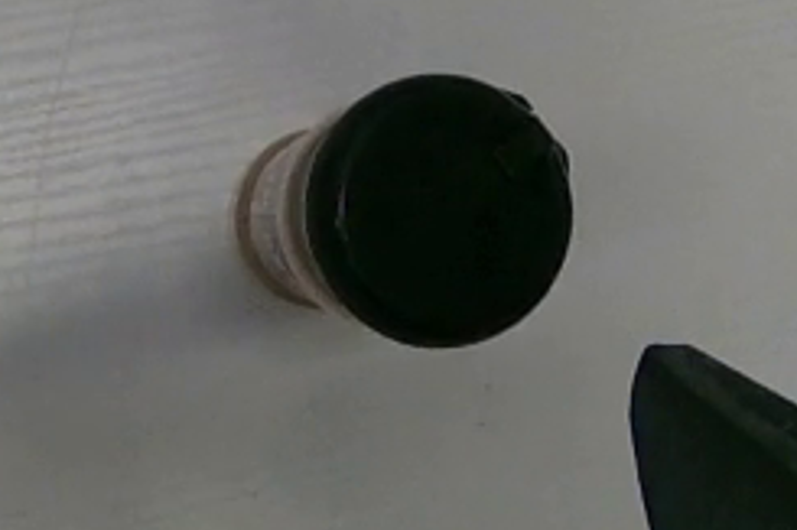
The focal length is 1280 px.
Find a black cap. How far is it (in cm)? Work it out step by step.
Position in the image: (440, 216)
Opposite edges: (439, 76), (439, 346)
Size in the image = 346 - 76 = 270 px
Physical size ~ 3.9 cm
Depth = focal length * physical size / size in the image = 1280 * 3.9 / 270 = 18.5 cm
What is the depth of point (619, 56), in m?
0.302
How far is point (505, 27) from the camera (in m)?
0.297
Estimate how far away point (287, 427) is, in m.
0.286
